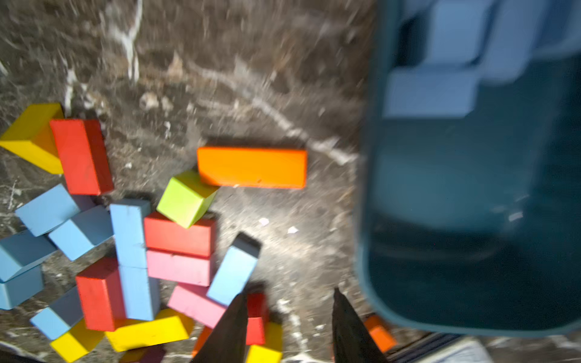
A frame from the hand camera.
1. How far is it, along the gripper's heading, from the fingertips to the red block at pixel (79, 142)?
0.101 metres.
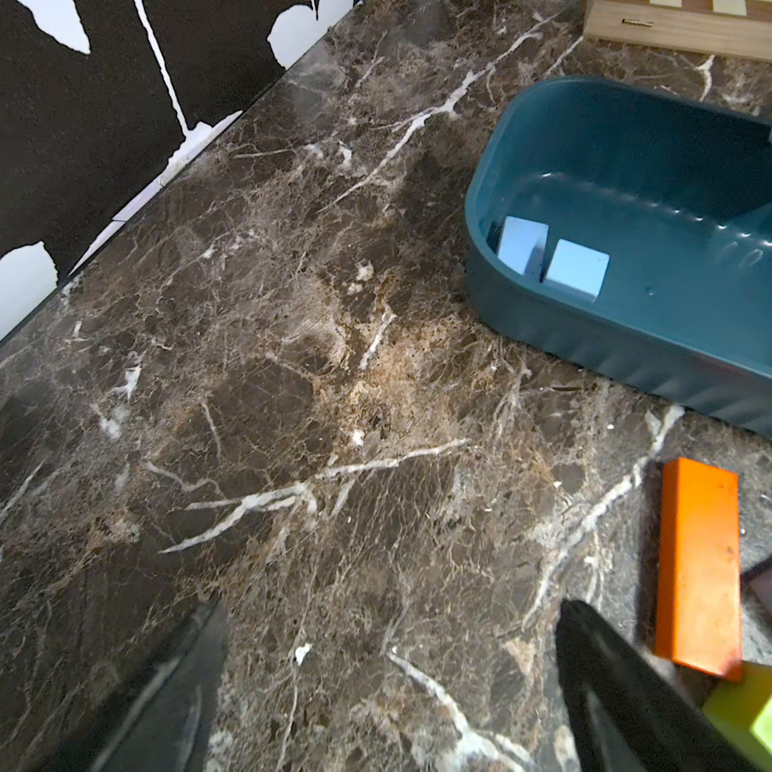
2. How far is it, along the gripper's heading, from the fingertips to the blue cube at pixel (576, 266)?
0.187 metres.
